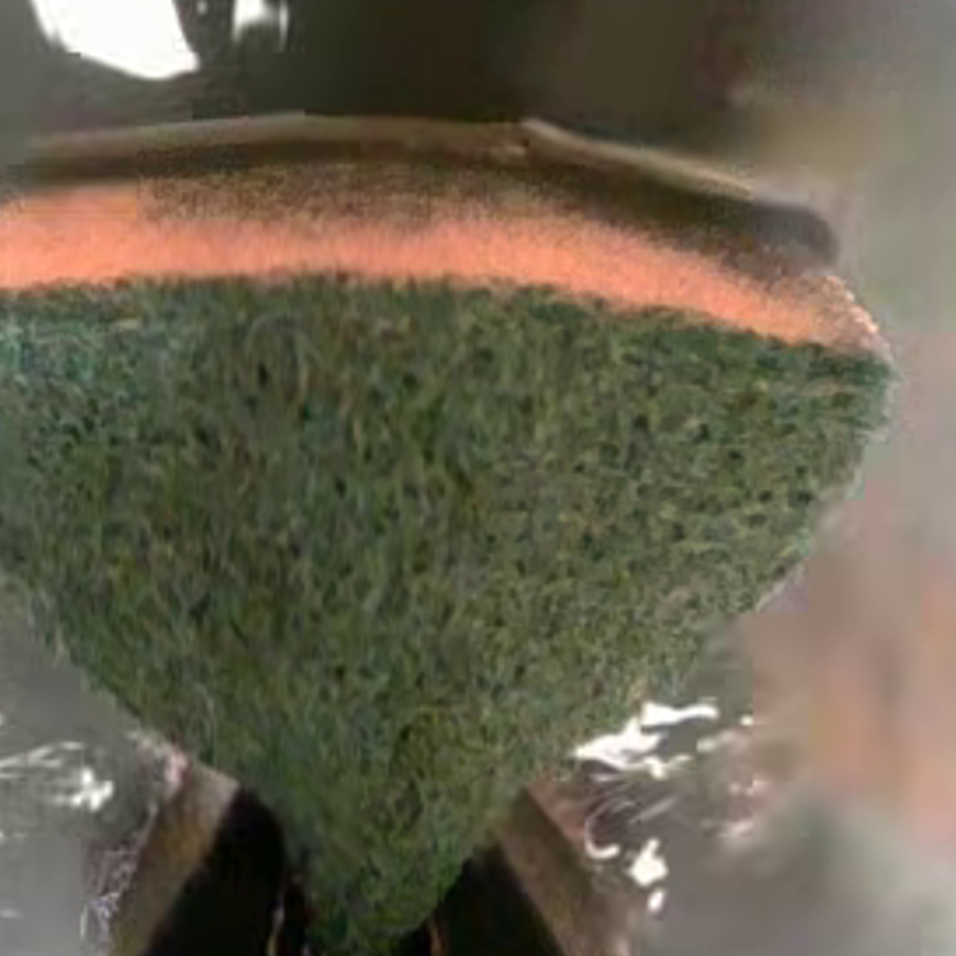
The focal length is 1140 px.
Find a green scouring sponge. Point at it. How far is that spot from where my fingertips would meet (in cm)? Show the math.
Where the fingertips would meet: pixel (348, 815), depth ≈ 9.5 cm
Green scouring sponge: pixel (379, 506), depth ≈ 6.5 cm
Forward = object depth - fingertip depth = 6.5 - 9.5 = -3.0 cm
Right of the fingertips ≈ 0.2 cm
Down from the fingertips ≈ -2.9 cm
Straight-line distance = √(forward² + right² + down²) = √((-3.0)² + 0.2² + (-2.9)²) = 4.2 cm
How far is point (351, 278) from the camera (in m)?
0.062
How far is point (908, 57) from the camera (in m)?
0.075
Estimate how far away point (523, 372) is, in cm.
6.3
